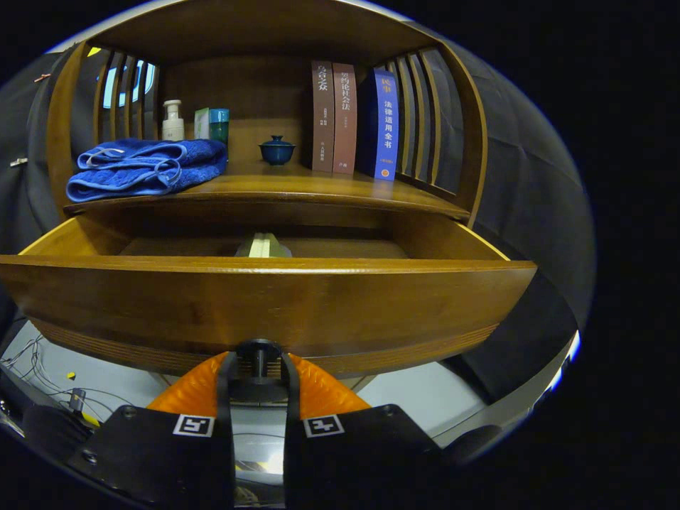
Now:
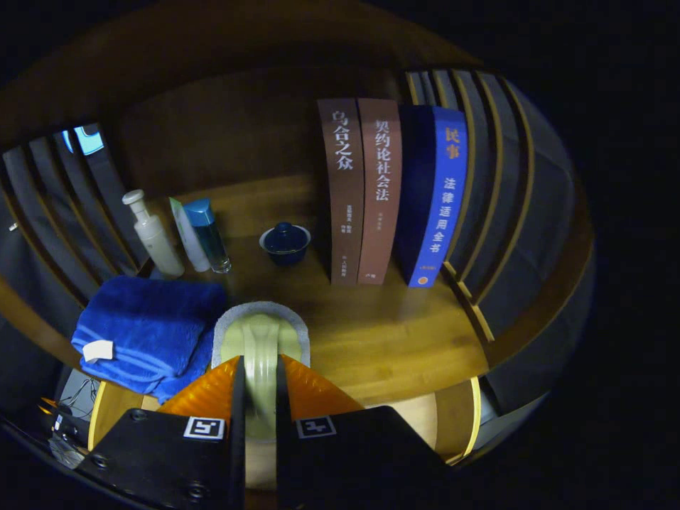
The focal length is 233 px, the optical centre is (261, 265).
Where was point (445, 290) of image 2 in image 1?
[405, 184]
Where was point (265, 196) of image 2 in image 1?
[262, 131]
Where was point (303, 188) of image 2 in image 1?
[291, 127]
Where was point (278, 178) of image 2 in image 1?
[275, 120]
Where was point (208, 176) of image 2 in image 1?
hidden
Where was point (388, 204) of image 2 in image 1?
[350, 113]
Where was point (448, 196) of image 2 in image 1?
[388, 111]
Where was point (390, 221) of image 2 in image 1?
[352, 122]
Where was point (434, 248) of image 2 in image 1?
[387, 145]
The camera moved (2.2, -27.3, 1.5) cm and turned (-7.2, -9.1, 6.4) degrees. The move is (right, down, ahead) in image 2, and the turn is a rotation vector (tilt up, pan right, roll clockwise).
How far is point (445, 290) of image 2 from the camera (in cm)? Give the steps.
Match in image 1: (405, 184)
Lens distortion: too large to triangulate
Depth ≈ 25.1 cm
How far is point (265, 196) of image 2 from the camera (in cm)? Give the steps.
Match in image 1: (262, 131)
Lens distortion: too large to triangulate
Depth ≈ 39.2 cm
